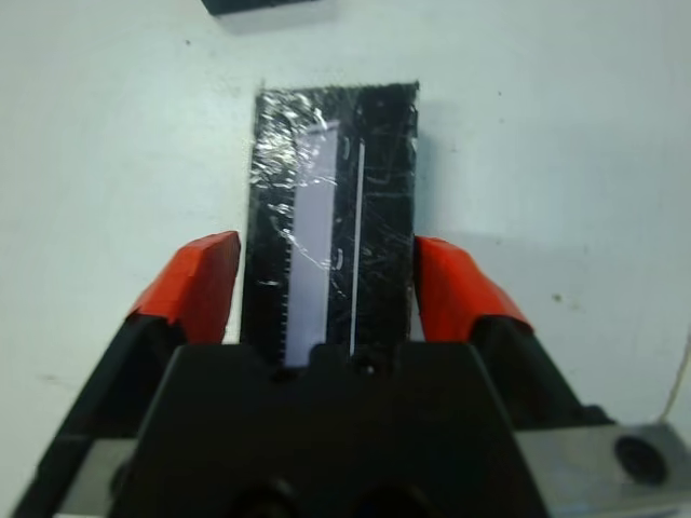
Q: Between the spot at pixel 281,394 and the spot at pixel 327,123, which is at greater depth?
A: The spot at pixel 327,123.
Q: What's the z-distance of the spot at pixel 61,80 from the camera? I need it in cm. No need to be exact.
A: 16 cm.
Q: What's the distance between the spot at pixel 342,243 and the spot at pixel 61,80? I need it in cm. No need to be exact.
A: 18 cm.
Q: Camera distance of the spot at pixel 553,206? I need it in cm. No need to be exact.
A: 13 cm.
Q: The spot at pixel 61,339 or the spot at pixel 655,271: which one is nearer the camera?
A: The spot at pixel 655,271.
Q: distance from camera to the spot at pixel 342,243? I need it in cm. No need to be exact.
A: 11 cm.
